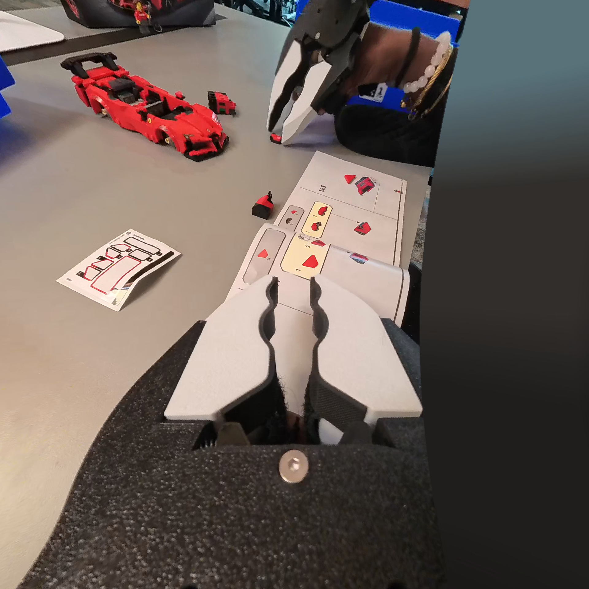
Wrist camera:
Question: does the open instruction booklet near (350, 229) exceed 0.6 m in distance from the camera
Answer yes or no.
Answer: no

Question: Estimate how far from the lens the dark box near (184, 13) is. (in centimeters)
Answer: 50.9 cm

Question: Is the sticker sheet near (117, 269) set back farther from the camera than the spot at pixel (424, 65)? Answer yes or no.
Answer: no

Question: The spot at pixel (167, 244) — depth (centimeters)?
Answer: 20.9 cm

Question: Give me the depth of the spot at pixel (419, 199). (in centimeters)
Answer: 30.5 cm

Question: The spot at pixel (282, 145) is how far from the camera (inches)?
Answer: 12.8 in

